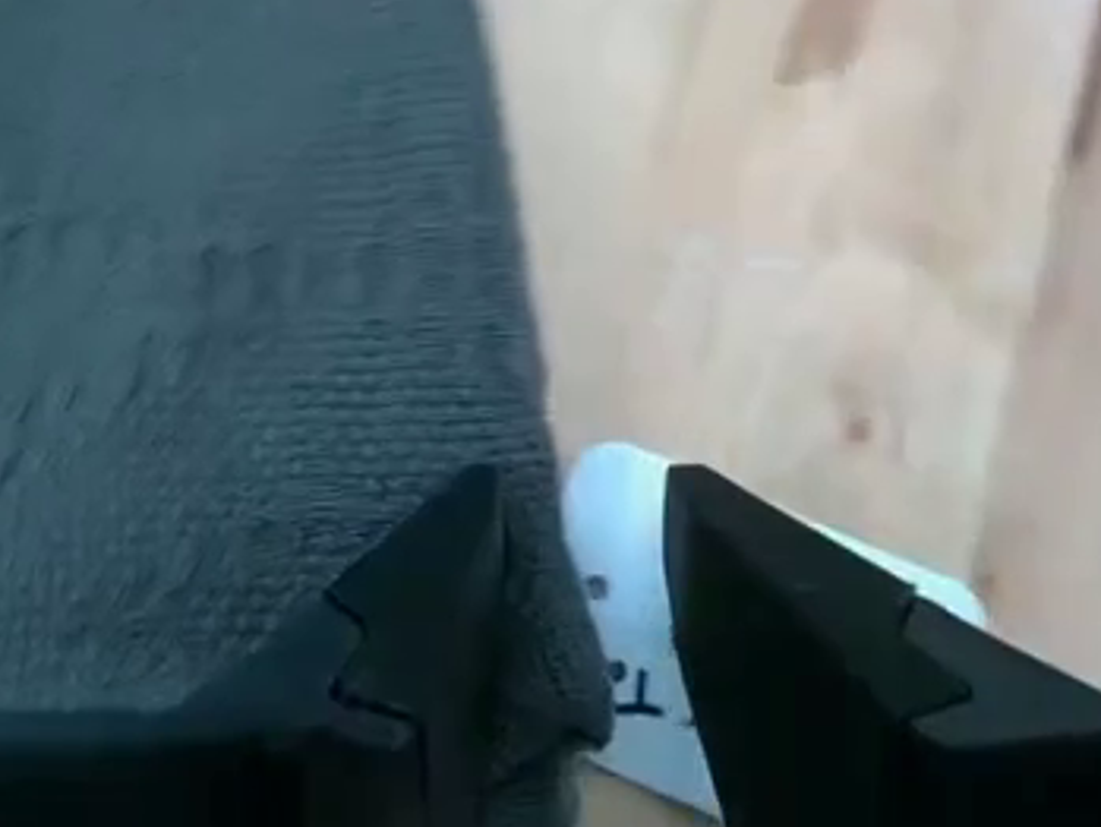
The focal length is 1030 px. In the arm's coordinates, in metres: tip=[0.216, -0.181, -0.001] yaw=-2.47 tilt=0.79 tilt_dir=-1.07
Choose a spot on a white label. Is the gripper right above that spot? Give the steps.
White label: pixel (632, 525)
Spot straight below the gripper: (573, 544)
Gap right in the image: about 0.007 m
Gap up in the image: about 0.003 m
Image right, in the arm's axes = (cos(yaw), sin(yaw)) = (cos(-2.47), sin(-2.47)) = (-0.783, -0.622)
Image up, in the arm's axes = (-sin(yaw), cos(yaw)) = (0.622, -0.783)
Move = gap right * image right + gap up * image up = 0.007 * (-0.783, -0.622) + 0.003 * (0.622, -0.783) = (-0.004, -0.007) m
Target = tip + move = (0.216, -0.181) + (-0.004, -0.007) = (0.212, -0.188) m
Distance to move = sqrt((-0.004)^2 + (-0.007)^2) = 0.008 m
Lined up (within 0.02 m)? 0.008 < 0.02, so yes
